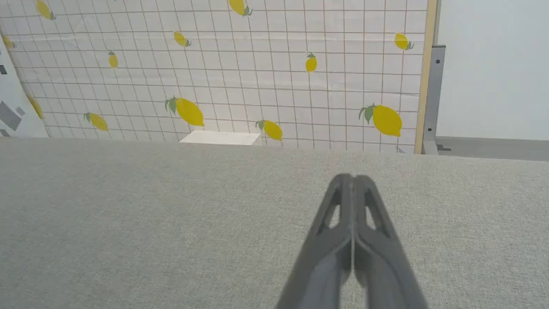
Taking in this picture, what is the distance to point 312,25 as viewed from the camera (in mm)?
870

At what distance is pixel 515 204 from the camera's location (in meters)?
0.303

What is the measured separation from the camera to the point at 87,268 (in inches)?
11.96

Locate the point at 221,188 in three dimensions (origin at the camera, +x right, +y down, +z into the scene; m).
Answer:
(-0.055, 0.037, 0.391)

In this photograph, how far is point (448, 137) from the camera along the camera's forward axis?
1.049m

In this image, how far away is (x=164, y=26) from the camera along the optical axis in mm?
1011

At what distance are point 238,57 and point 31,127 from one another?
2.911 feet

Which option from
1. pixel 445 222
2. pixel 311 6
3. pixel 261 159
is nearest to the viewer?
pixel 445 222

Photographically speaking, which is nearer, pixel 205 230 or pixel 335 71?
pixel 205 230

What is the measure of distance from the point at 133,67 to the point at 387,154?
3.009 ft

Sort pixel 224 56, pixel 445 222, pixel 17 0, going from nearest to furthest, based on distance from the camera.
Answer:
pixel 445 222, pixel 224 56, pixel 17 0

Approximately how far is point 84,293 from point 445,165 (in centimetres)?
37.4

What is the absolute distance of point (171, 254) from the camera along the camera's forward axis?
11.95 inches

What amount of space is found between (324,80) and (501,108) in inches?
21.84

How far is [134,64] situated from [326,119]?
0.593 metres

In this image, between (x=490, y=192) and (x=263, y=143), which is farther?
(x=263, y=143)

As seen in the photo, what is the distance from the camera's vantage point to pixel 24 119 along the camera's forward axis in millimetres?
1382

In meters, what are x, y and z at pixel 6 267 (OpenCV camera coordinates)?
(-0.218, 0.093, 0.319)

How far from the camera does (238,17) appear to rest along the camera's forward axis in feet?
3.046

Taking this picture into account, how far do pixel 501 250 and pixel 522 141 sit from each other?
0.940 m

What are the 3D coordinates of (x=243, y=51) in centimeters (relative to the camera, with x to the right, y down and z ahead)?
(-8.0, -27.9, 97.0)

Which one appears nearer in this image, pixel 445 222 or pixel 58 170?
pixel 445 222

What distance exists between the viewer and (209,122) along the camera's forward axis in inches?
44.13
